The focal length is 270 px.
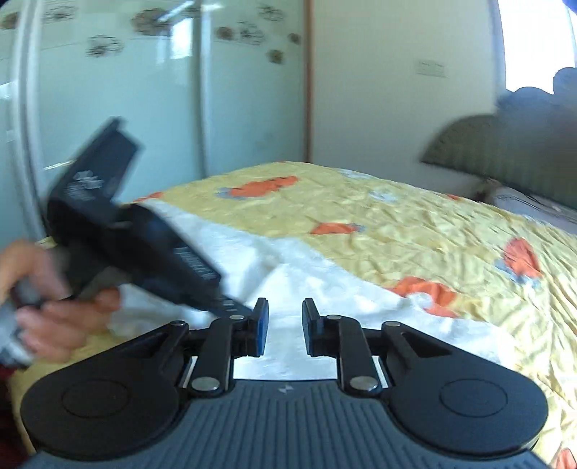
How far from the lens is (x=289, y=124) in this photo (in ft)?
4.93

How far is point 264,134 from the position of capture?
135.4 cm

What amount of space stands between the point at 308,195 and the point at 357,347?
54.1cm

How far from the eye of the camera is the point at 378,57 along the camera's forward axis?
1205 millimetres

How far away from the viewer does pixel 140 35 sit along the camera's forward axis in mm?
671

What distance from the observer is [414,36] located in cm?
102.6

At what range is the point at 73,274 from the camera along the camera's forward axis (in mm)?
137

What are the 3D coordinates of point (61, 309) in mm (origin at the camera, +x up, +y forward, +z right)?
(-44, 131, -152)

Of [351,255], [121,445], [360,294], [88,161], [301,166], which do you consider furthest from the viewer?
[301,166]

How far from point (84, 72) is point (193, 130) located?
0.55 metres

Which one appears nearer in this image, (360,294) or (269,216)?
(360,294)

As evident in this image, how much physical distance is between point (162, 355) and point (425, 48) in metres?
1.66

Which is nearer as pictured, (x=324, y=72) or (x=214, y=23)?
(x=214, y=23)

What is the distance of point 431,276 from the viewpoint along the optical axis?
1.050ft

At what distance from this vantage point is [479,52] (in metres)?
0.86

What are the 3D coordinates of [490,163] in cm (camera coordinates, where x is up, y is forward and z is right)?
(41.0, 104.1, 104.9)

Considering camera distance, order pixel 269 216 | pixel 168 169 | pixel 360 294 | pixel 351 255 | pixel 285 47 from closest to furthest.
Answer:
1. pixel 360 294
2. pixel 351 255
3. pixel 269 216
4. pixel 168 169
5. pixel 285 47

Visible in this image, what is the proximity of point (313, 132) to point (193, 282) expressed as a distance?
1693 mm

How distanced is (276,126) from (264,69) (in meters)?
0.34

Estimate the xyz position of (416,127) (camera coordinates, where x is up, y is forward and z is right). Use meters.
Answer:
(0.637, 1.257, 0.714)

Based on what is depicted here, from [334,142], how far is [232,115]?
0.72 meters

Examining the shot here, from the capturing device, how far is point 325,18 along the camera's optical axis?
4.108 ft

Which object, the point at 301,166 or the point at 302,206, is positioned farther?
the point at 301,166
